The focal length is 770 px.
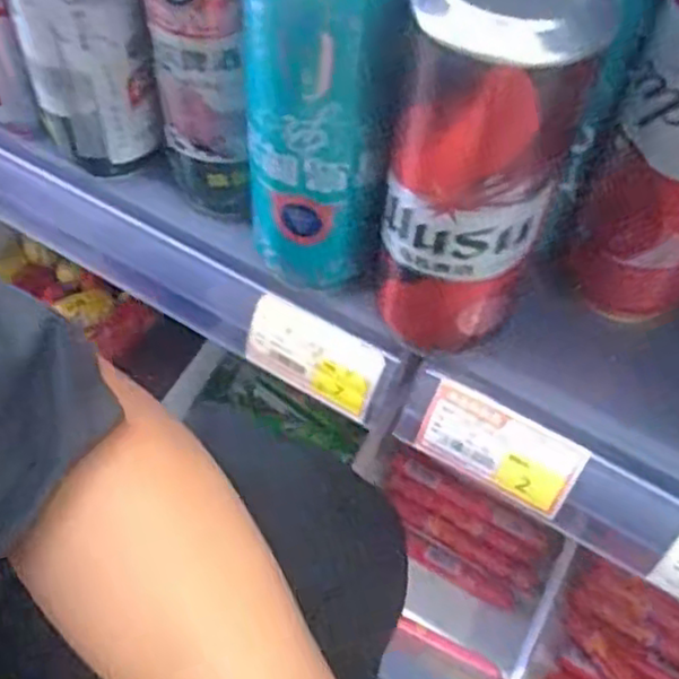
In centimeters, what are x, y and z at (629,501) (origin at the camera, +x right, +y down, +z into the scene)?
(12.7, 7.1, 34.3)

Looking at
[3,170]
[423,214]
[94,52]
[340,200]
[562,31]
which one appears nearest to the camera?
[562,31]

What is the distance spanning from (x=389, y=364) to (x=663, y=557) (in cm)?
14.7

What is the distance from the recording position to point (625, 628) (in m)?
0.668

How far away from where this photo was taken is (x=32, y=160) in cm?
43.4

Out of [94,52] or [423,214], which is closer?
[423,214]

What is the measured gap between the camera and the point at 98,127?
39.2cm

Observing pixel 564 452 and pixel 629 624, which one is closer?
pixel 564 452

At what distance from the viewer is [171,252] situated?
413 mm

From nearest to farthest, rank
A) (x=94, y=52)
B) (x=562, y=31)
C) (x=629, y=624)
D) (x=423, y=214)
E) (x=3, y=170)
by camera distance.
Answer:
(x=562, y=31) < (x=423, y=214) < (x=94, y=52) < (x=3, y=170) < (x=629, y=624)

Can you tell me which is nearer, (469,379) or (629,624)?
(469,379)

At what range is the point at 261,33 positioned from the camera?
0.913 ft

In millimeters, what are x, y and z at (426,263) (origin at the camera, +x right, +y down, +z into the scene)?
(34, -29, 310)

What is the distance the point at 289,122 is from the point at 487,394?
15.4 centimetres

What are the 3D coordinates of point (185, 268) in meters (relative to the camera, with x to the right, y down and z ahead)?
(-0.083, -0.038, 0.412)

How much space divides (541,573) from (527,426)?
40.8 centimetres

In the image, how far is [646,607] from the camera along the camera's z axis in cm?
66.3

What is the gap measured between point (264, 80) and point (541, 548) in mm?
553

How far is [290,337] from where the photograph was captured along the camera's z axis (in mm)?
389

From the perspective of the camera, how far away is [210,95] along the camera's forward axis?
34.4 cm

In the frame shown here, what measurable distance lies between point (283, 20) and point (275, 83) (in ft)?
0.082

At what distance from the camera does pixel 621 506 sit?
34.5 cm

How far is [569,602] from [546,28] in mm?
570
